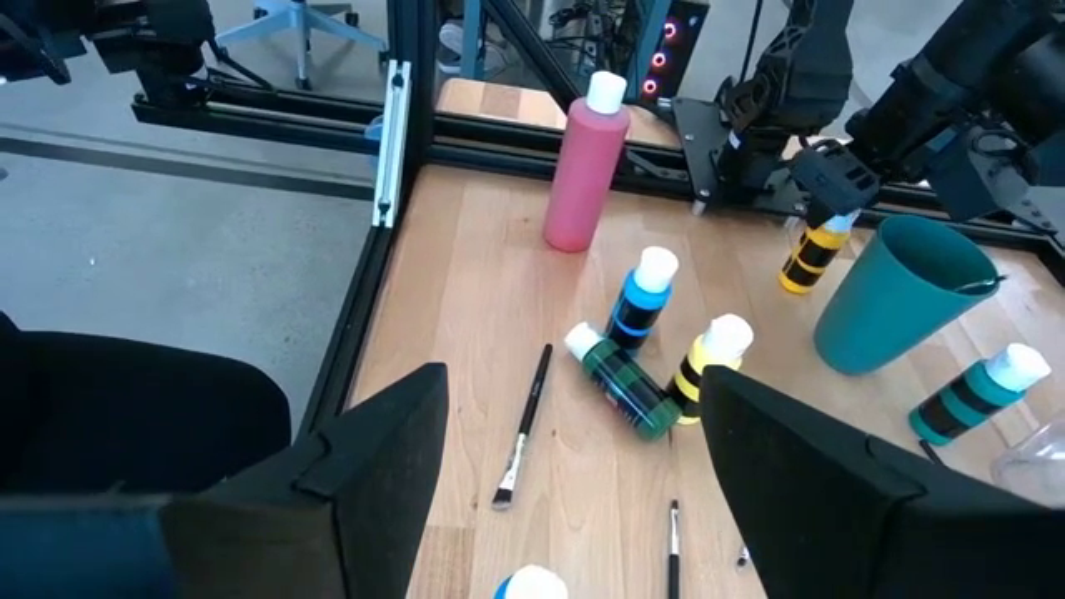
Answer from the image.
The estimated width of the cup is 8.2 centimeters.
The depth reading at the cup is 39.4 centimeters.
